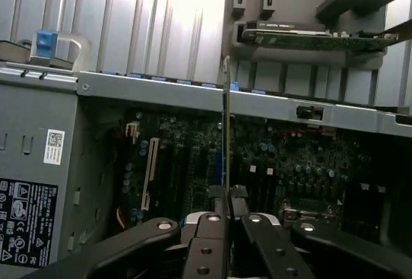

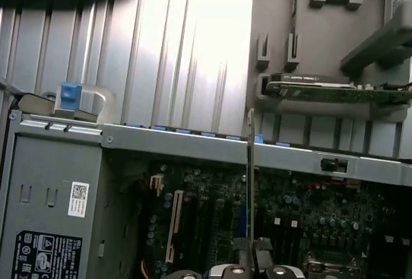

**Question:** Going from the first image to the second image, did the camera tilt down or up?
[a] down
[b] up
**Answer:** [b]

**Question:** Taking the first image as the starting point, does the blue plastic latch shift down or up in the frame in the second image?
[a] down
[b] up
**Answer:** [a]

